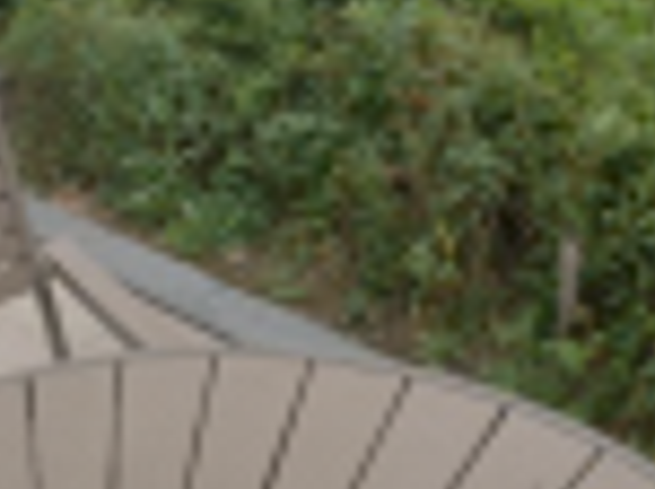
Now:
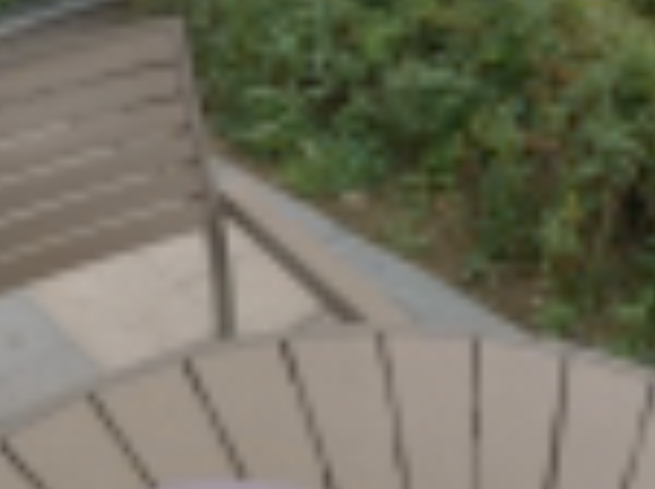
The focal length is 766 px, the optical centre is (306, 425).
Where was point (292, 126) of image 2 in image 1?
[172, 188]
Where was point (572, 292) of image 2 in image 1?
[455, 320]
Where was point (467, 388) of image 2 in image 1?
[198, 403]
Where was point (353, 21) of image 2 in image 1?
[225, 78]
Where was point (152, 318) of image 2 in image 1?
hidden
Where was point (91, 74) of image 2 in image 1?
out of view
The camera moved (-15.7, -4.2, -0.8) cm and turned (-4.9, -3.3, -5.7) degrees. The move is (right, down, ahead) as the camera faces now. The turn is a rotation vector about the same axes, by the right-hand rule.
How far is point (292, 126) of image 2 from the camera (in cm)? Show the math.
Same point in image 1: (172, 188)
Lens distortion: too large to triangulate
Depth ≈ 224.1 cm
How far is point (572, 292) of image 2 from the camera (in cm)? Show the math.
Same point in image 1: (455, 320)
Lens distortion: too large to triangulate
Depth ≈ 178.6 cm
